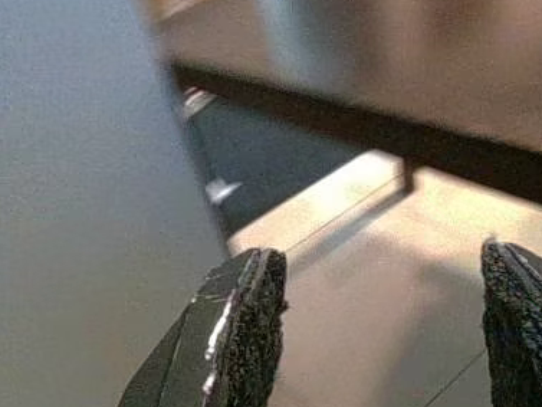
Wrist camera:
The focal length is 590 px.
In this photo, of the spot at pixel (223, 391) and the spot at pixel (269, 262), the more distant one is the spot at pixel (269, 262).
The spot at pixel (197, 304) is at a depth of 9.1 cm.
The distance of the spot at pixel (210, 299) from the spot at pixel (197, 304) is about 0.2 cm.
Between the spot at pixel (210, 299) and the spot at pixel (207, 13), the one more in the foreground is the spot at pixel (210, 299).
